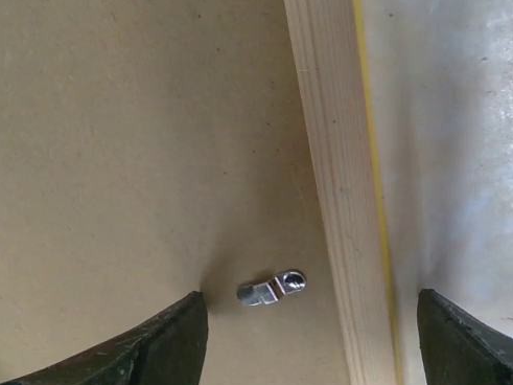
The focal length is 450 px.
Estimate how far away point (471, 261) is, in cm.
14.3
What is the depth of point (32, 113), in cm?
13.4
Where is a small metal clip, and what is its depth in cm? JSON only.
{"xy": [257, 294], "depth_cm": 15.4}
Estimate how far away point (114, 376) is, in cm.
8.0
